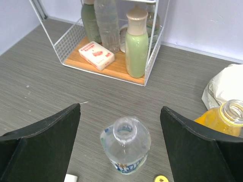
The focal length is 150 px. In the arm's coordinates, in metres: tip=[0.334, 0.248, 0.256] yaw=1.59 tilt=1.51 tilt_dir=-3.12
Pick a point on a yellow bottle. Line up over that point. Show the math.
Yellow bottle: at (227, 117)
Where the gripper would land: (128, 160)
Offset right in the picture ≈ 0.124 m
Offset up in the picture ≈ 0.004 m
Picture right, in the arm's axes = (cos(yaw), sin(yaw)) = (cos(1.59), sin(1.59)) = (-0.019, 1.000)
Picture up, in the arm's axes = (-sin(yaw), cos(yaw)) = (-1.000, -0.019)
Move = offset right * picture right + offset up * picture up = 0.124 * (-0.019, 1.000) + 0.004 * (-1.000, -0.019) = (-0.006, 0.124) m
Goal = tip + move = (0.334, 0.248) + (-0.006, 0.124) = (0.328, 0.372) m
Length of the move = sqrt((-0.006)^2 + 0.124^2) = 0.124 m
Lined up before the move (within 0.02 m)? 0.124 >= 0.02, so no
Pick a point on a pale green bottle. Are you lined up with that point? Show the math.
Pale green bottle: at (136, 43)
Where the gripper would land: (128, 160)
Offset right in the picture ≈ 0.030 m
Offset up in the picture ≈ 0.231 m
Picture right, in the arm's axes = (cos(yaw), sin(yaw)) = (cos(1.59), sin(1.59)) = (-0.019, 1.000)
Picture up, in the arm's axes = (-sin(yaw), cos(yaw)) = (-1.000, -0.019)
Move = offset right * picture right + offset up * picture up = 0.030 * (-0.019, 1.000) + 0.231 * (-1.000, -0.019) = (-0.232, 0.026) m
Goal = tip + move = (0.334, 0.248) + (-0.232, 0.026) = (0.102, 0.274) m
Length of the move = sqrt((-0.232)^2 + 0.026^2) = 0.233 m
Lined up (within 0.02 m)? 0.233 >= 0.02, so no
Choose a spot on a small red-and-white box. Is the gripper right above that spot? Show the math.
Small red-and-white box: at (96, 55)
Where the gripper would land: (128, 160)
Offset right in the picture ≈ -0.094 m
Offset up in the picture ≈ 0.300 m
Picture right, in the arm's axes = (cos(yaw), sin(yaw)) = (cos(1.59), sin(1.59)) = (-0.019, 1.000)
Picture up, in the arm's axes = (-sin(yaw), cos(yaw)) = (-1.000, -0.019)
Move = offset right * picture right + offset up * picture up = -0.094 * (-0.019, 1.000) + 0.300 * (-1.000, -0.019) = (-0.298, -0.100) m
Goal = tip + move = (0.334, 0.248) + (-0.298, -0.100) = (0.036, 0.148) m
Length of the move = sqrt((-0.298)^2 + (-0.100)^2) = 0.314 m
Lined up (within 0.02 m)? 0.314 >= 0.02, so no
